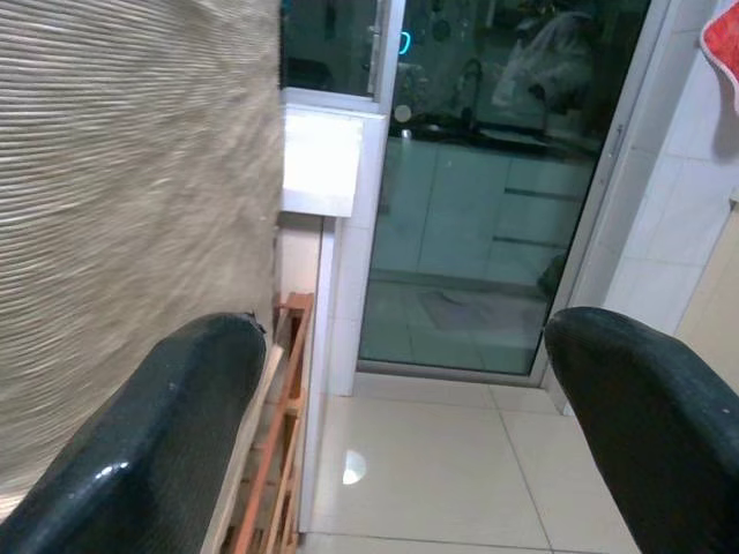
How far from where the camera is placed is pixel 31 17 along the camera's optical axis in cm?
10.3

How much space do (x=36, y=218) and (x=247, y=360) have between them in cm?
6.6

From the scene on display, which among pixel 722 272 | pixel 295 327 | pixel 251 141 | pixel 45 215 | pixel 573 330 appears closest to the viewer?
pixel 573 330

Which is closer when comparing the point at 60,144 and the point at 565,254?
the point at 60,144

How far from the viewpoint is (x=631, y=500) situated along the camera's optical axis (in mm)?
75

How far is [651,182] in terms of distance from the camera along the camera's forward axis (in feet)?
3.501

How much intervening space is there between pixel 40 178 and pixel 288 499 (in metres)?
0.771

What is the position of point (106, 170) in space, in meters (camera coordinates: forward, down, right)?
(0.134, -0.031, -0.076)

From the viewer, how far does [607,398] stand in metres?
0.081

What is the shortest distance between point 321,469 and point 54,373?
102.6 centimetres

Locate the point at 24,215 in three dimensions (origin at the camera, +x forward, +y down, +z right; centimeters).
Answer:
(10.9, -1.5, -8.1)

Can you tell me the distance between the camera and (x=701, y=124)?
40.21 inches

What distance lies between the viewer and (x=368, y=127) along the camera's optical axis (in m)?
1.008

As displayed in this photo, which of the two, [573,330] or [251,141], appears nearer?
[573,330]

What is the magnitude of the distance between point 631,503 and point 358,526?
1011 mm

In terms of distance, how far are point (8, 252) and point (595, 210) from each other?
1248 mm

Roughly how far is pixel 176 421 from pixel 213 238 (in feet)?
0.567

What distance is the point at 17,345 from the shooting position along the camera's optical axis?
0.376 ft

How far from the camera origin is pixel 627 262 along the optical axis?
113.7 centimetres

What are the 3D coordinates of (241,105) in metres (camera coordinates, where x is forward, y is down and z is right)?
(0.252, -0.094, -0.071)

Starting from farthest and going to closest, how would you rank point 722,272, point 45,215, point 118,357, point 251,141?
point 722,272 > point 251,141 > point 118,357 > point 45,215

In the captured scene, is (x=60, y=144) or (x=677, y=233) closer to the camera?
(x=60, y=144)

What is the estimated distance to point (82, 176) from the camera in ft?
0.409
